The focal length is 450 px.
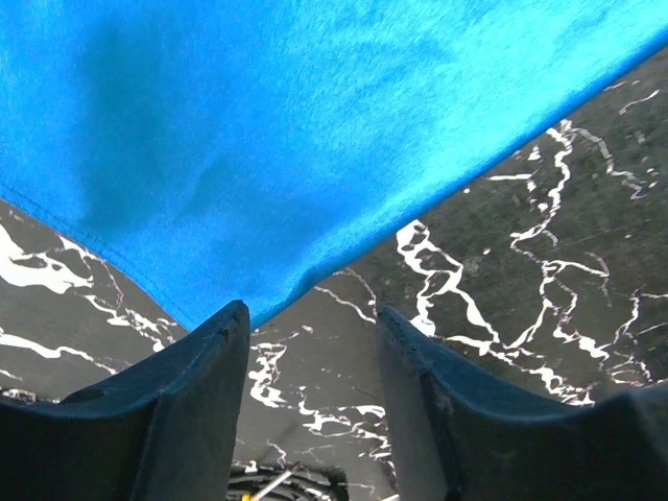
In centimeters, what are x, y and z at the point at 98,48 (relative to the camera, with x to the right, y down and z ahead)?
(-7.3, -6.3, 13.7)

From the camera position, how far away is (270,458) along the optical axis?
0.336 m

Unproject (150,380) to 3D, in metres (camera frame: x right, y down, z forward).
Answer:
(-0.033, 0.024, 0.080)

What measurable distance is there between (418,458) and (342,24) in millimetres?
125

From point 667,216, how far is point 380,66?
0.163 meters

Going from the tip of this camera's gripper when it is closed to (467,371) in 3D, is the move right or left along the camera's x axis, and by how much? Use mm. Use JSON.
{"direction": "right", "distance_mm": 34}

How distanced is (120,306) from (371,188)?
133mm

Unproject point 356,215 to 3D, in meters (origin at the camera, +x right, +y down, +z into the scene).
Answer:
(0.009, -0.014, 0.186)

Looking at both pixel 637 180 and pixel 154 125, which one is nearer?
pixel 154 125

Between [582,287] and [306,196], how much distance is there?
0.163 m

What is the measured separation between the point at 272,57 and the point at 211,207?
0.064 m

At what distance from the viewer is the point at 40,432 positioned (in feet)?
0.134

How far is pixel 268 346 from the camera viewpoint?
24.7 centimetres

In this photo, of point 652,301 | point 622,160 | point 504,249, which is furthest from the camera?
point 652,301

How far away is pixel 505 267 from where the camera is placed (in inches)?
8.94

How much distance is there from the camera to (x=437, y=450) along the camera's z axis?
0.070 metres

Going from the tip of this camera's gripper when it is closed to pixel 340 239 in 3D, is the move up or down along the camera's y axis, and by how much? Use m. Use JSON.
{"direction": "up", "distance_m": 0.024}

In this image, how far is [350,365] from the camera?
0.881ft

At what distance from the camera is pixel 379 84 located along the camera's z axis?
155mm

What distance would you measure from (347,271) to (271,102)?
90 millimetres

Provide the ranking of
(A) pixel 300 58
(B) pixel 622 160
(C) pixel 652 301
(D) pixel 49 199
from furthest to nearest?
(C) pixel 652 301
(B) pixel 622 160
(D) pixel 49 199
(A) pixel 300 58

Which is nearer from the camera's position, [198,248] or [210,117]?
[210,117]

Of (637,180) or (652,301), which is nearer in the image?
(637,180)

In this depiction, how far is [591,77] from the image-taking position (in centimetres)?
15.6

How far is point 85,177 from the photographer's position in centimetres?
16.5

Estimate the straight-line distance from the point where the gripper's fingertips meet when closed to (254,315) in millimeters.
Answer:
71

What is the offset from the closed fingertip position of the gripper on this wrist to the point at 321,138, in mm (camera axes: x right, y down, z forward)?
(3, -60, 17)
